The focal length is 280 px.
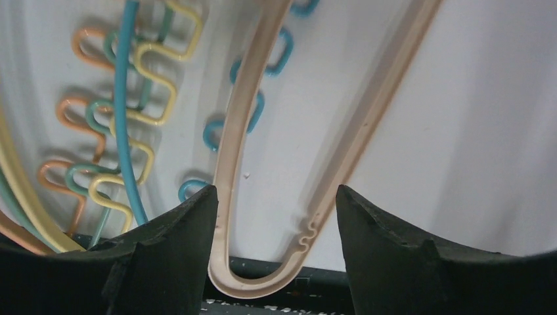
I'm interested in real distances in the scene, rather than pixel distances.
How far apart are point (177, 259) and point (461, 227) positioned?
0.873ft

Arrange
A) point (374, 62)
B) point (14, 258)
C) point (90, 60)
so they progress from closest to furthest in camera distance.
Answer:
point (14, 258) → point (90, 60) → point (374, 62)

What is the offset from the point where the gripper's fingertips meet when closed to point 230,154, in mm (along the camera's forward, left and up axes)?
(49, 33, 19)

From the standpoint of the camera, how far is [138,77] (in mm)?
195

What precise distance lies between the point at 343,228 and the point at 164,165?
0.14 metres

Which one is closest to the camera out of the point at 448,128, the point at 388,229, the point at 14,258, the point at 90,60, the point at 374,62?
the point at 14,258

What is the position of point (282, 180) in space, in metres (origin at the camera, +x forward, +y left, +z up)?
(0.227, -0.001, -0.018)

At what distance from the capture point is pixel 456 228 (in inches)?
10.24

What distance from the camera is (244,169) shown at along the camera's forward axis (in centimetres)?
22.1

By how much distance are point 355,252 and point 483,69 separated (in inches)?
8.41

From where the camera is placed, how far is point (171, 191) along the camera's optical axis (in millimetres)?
217

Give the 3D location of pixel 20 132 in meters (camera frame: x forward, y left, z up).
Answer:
(0.192, 0.179, 0.017)

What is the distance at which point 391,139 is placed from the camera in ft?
0.77

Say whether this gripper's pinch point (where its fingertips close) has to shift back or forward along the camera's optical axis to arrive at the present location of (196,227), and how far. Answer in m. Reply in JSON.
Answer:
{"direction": "back", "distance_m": 0.042}

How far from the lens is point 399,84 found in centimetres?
22.4

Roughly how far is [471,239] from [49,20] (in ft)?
1.25

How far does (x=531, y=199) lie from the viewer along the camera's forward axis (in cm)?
26.5

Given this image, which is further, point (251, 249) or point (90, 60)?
point (251, 249)

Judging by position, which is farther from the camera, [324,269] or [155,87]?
[324,269]

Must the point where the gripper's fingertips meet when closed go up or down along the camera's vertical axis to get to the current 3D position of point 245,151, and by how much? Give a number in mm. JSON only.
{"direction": "up", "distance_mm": 21}

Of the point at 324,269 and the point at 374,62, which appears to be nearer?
the point at 374,62

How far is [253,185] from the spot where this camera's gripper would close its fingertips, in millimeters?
78

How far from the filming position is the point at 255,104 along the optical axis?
21.1cm

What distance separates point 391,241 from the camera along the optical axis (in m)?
0.08

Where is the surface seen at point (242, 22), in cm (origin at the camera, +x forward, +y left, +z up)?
(19.9, 2.7, 9.5)

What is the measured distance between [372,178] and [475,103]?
0.355 ft

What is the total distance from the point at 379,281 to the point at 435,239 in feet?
0.07
